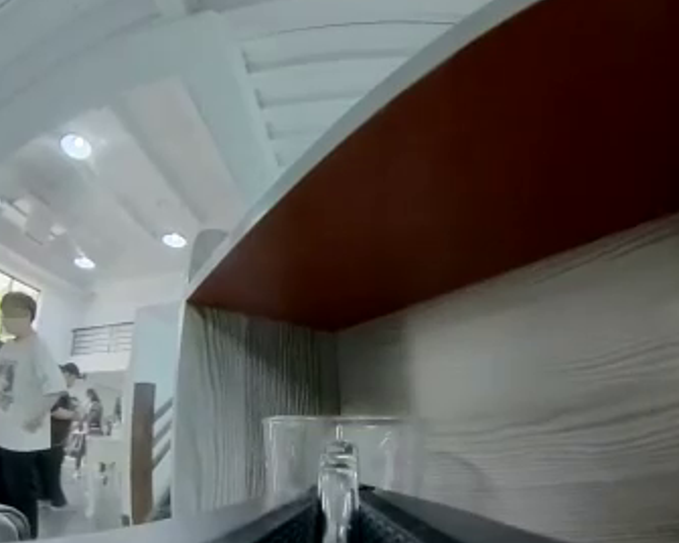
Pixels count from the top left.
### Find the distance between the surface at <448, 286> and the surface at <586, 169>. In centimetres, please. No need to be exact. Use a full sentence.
As the crow flies, the surface at <448, 286> to the surface at <586, 169> is 10 cm.

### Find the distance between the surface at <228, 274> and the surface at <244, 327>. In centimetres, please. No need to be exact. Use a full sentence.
As the crow flies, the surface at <228, 274> to the surface at <244, 327> is 5 cm.

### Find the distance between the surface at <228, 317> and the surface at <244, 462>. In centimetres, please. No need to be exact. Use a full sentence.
As the crow flies, the surface at <228, 317> to the surface at <244, 462> is 9 cm.

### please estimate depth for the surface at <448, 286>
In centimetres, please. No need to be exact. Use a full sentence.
Along the camera's viewing axis, the surface at <448, 286> is 18 cm out.

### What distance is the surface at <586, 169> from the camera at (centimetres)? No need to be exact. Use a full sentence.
The surface at <586, 169> lies at roughly 9 cm from the camera.

